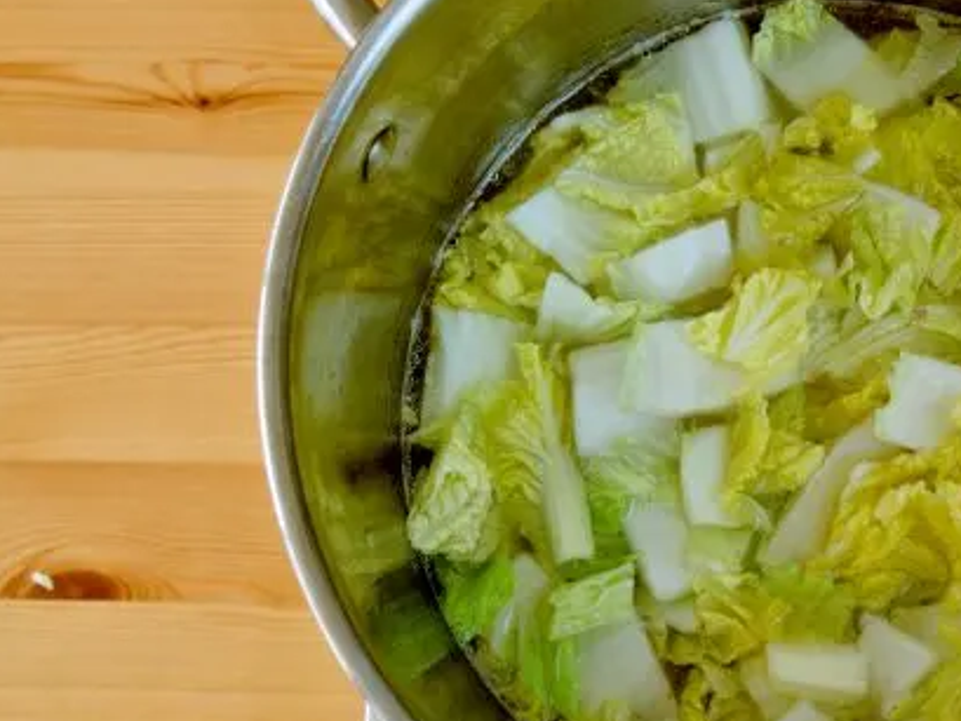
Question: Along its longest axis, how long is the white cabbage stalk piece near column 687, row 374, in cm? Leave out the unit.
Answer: 4.5

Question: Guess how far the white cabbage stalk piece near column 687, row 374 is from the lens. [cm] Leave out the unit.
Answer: 59.5

